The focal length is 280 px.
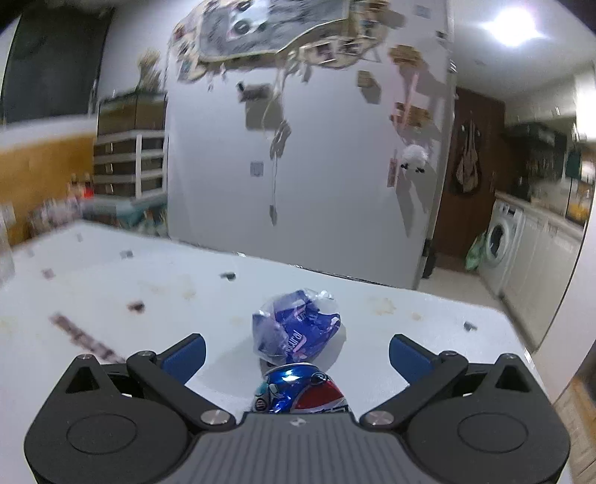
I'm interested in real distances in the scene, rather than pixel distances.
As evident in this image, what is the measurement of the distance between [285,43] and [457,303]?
1005 millimetres

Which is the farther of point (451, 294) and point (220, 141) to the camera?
point (451, 294)

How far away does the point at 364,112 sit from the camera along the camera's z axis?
0.818 m

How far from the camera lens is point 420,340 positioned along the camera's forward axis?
0.357m

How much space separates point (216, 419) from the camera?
0.199 ft

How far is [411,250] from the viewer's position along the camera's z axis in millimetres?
963

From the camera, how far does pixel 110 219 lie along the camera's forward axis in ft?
3.135

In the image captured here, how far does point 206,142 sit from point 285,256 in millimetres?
590

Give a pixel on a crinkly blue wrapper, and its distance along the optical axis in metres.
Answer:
(296, 328), 0.308 metres

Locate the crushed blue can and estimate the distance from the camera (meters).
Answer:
(304, 389), 0.216 meters

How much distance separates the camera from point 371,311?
0.422 metres

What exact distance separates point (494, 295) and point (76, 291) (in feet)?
9.180

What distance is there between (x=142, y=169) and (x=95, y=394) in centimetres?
119.9

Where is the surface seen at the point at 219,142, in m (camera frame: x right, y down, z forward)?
(-0.315, -0.528, 1.019)

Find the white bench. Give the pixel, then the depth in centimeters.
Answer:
[112, 290], 39.9 centimeters

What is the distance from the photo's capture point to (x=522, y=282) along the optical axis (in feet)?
5.382

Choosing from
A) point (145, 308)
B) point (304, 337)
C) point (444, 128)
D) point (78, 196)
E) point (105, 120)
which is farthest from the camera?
point (78, 196)

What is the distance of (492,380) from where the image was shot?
68 mm

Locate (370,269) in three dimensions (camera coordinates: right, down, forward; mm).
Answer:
(282, -10, 1040)

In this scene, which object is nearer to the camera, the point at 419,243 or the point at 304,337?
the point at 304,337
